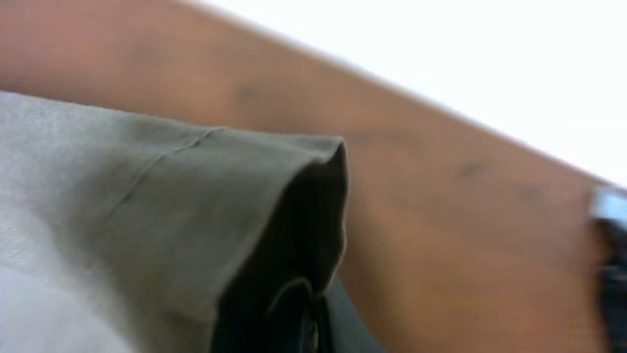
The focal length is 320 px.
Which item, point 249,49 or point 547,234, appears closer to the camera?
point 249,49

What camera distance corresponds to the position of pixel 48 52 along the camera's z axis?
9.47 inches

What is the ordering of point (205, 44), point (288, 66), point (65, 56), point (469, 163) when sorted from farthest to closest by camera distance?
point (469, 163) > point (288, 66) > point (205, 44) > point (65, 56)

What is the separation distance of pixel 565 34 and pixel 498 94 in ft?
0.243

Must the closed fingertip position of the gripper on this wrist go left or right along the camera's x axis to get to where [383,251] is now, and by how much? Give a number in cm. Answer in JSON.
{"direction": "right", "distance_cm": 6.0}

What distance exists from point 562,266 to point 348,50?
0.316m

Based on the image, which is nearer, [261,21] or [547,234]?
[261,21]

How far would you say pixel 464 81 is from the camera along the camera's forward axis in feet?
1.072

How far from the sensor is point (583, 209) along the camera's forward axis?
0.389 metres

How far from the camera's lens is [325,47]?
322 millimetres

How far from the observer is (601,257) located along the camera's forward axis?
354 mm

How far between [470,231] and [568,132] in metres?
0.182

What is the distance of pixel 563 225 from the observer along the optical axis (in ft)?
1.184

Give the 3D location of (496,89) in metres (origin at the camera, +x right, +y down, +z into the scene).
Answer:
(0.193, -0.089, 0.329)

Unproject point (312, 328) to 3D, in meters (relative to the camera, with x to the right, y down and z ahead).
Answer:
(0.000, 0.031, 0.063)

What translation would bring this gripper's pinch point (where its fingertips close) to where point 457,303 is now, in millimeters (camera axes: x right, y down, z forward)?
(122, 72, 167)

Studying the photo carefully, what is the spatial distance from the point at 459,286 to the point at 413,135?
0.513ft

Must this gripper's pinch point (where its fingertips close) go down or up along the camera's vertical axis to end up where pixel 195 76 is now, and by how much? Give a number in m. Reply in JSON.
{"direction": "up", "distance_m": 0.121}

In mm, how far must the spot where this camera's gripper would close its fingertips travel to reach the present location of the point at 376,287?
166

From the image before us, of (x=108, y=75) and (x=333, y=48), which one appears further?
(x=333, y=48)

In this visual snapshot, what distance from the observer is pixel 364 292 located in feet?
0.783

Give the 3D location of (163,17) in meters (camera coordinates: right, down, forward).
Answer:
(-0.140, -0.149, 0.298)

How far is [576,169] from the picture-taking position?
42.4 centimetres

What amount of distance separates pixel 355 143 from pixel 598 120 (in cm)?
27.0

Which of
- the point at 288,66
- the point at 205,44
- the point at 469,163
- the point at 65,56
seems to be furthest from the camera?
the point at 469,163

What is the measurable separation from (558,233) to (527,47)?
208 mm

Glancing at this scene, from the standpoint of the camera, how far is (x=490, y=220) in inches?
12.71
